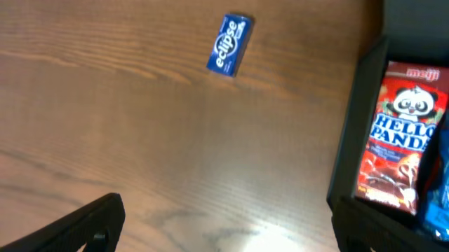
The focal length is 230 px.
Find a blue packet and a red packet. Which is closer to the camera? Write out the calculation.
Blue packet: at (229, 45), depth ≈ 29.6 cm
Red packet: at (412, 100), depth ≈ 20.9 cm
Depths: 20.9 < 29.6
Closer: red packet
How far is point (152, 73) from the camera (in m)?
0.352
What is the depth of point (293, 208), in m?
0.293
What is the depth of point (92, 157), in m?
0.379
